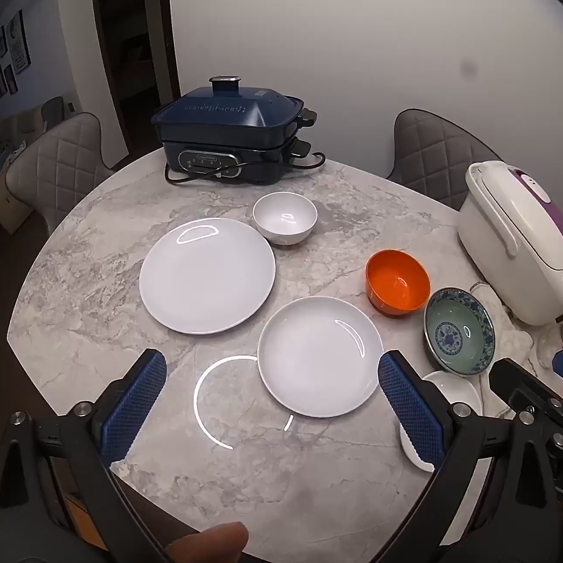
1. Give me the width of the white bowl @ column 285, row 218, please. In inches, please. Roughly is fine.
4 in
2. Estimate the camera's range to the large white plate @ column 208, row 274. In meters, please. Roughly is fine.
0.43 m
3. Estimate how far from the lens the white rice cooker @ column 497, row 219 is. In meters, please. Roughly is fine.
0.32 m
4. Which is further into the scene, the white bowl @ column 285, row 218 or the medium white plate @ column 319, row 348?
The white bowl
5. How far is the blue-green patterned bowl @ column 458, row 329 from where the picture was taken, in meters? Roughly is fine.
0.36 m
